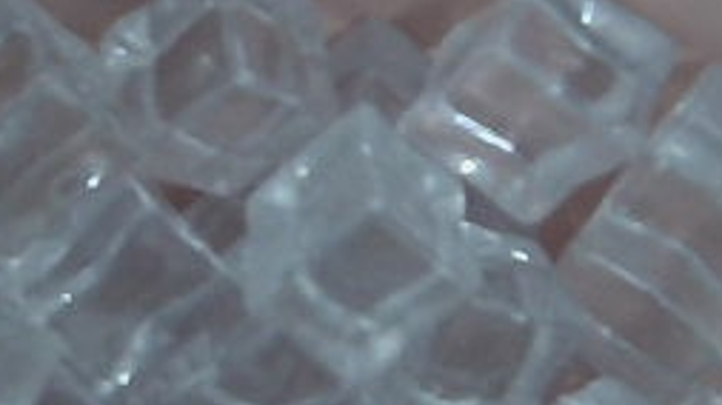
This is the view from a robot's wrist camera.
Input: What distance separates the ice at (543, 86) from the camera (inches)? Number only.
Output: 6.5
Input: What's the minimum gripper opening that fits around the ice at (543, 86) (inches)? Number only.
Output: 1.1
